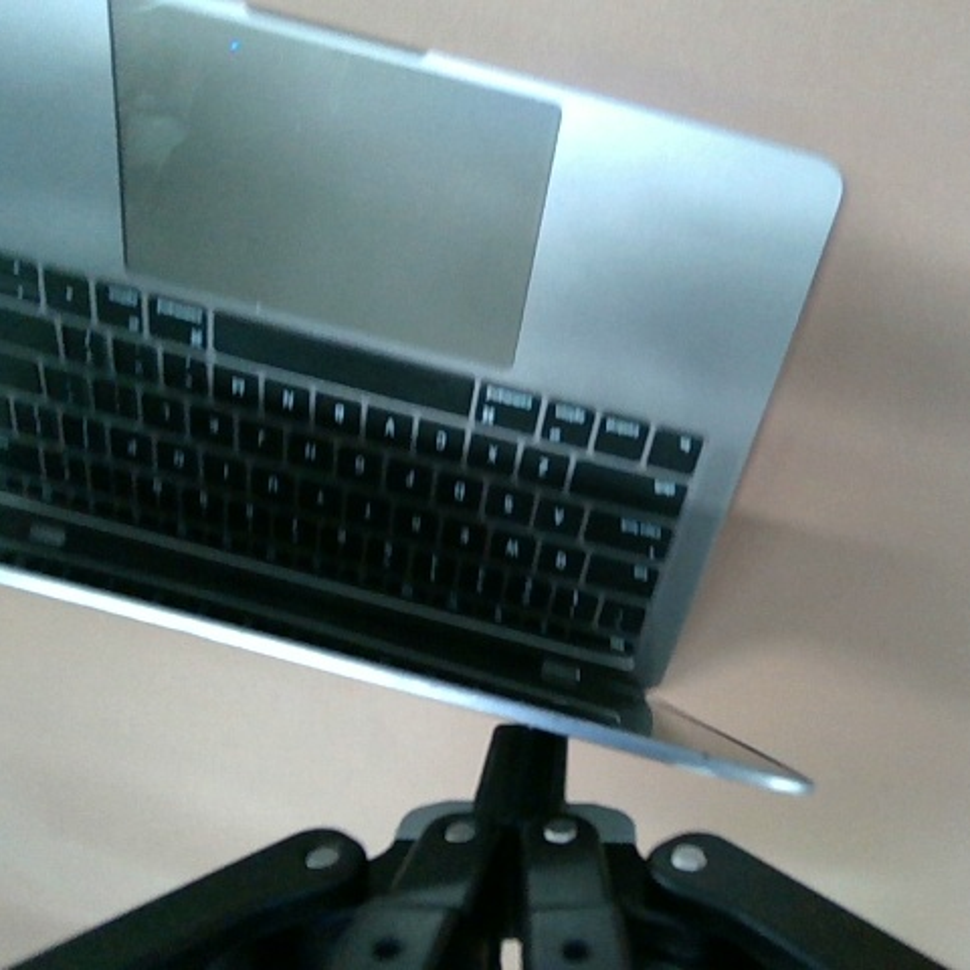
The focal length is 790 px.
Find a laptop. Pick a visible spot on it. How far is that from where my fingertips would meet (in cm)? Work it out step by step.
Where the fingertips would meet: at (533, 773), depth ≈ 16.4 cm
Laptop: at (358, 354), depth ≈ 26.7 cm
Forward = object depth - fingertip depth = 26.7 - 16.4 = 10.3 cm
Right of the fingertips ≈ -6.6 cm
Down from the fingertips ≈ -10.5 cm
Straight-line distance = sqrt(forward^2 + right^2 + down^2) = sqrt(10.3^2 + (-6.6)^2 + (-10.5)^2) = 16.1 cm
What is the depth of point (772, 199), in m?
0.231
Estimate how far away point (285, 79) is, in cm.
23.0
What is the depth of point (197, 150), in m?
0.243
